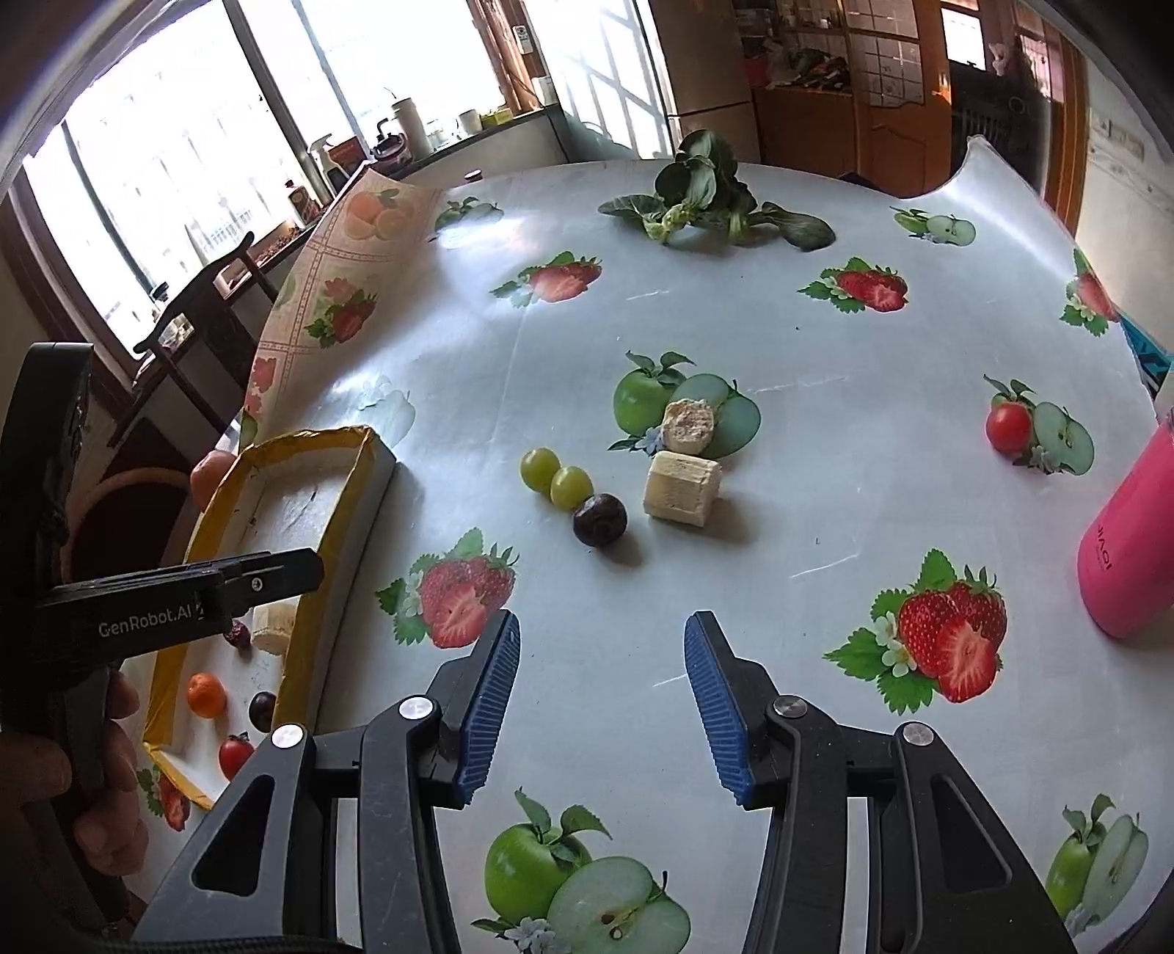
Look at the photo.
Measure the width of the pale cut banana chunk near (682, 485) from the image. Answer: 34mm
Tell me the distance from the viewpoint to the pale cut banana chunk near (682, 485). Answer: 212mm
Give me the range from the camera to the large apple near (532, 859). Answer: 147mm
